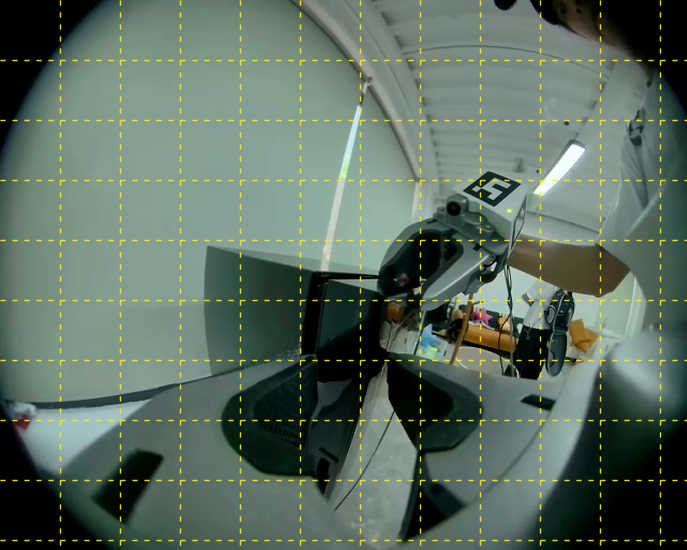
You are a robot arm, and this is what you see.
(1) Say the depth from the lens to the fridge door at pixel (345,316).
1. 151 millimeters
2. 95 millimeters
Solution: 2. 95 millimeters
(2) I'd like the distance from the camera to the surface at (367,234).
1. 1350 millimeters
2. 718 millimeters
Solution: 1. 1350 millimeters
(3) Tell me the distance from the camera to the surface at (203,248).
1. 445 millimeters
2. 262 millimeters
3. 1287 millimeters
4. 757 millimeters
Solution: 1. 445 millimeters
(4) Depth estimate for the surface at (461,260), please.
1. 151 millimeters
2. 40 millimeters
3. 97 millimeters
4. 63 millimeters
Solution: 1. 151 millimeters
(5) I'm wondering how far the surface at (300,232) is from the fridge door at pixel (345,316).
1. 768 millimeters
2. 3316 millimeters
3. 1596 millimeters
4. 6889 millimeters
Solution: 1. 768 millimeters
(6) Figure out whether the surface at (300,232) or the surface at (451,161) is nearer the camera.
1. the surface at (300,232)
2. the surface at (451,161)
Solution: 1. the surface at (300,232)
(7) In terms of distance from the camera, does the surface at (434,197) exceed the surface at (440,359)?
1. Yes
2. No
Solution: 1. Yes
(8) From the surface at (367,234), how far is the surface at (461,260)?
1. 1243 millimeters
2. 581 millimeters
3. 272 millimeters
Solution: 1. 1243 millimeters
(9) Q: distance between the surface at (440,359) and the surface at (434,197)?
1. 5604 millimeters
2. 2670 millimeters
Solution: 2. 2670 millimeters
